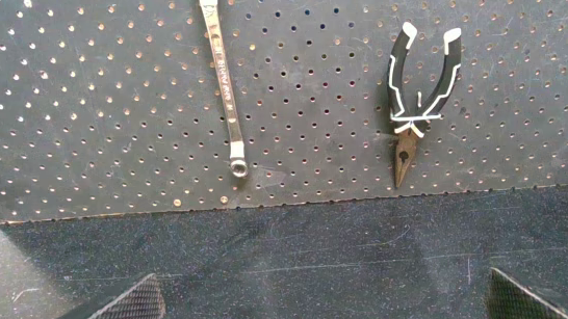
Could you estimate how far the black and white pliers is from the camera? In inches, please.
Approximately 12.1 inches.
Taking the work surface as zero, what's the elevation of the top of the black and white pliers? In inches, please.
Approximately 6.9 inches.
